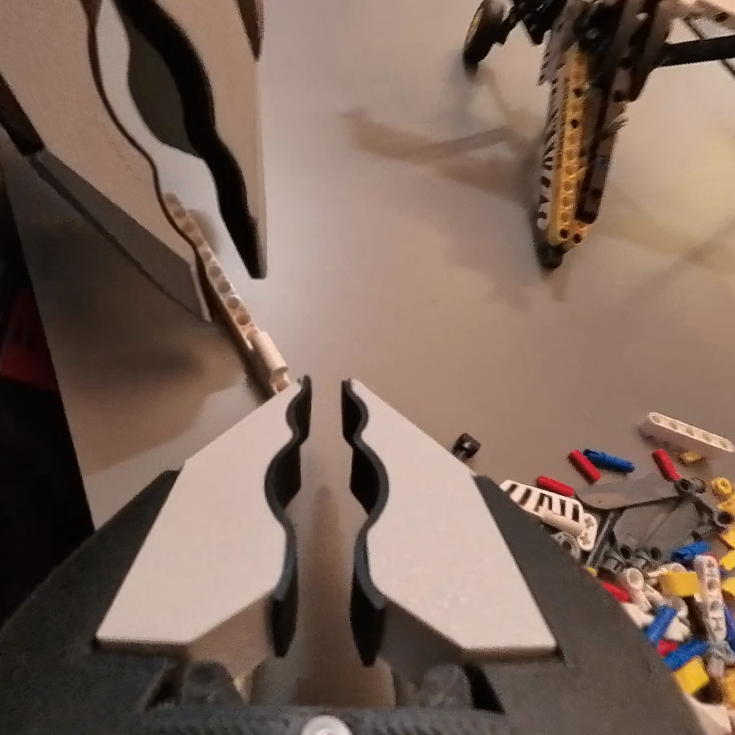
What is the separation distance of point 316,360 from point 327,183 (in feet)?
0.342

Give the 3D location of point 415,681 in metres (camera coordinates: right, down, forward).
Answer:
(0.007, 0.050, 0.069)

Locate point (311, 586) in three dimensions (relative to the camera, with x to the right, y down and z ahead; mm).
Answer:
(-19, 74, 146)

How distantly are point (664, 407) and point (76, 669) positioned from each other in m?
0.265

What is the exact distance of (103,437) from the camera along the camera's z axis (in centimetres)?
14.9

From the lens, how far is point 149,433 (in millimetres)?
155

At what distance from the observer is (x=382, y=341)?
0.681 ft

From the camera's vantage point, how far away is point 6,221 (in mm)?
266

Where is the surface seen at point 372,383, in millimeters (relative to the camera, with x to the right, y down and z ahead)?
(1, 8, 196)

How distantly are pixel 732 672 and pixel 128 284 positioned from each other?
0.905ft

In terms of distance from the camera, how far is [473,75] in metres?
0.343

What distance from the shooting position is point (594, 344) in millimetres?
250

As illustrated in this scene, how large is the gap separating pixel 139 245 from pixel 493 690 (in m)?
0.139

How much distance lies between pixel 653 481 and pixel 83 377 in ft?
0.775

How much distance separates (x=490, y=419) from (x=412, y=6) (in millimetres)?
314

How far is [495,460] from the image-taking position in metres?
0.195

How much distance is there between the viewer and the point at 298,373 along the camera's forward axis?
18.6cm

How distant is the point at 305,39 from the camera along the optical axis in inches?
11.93
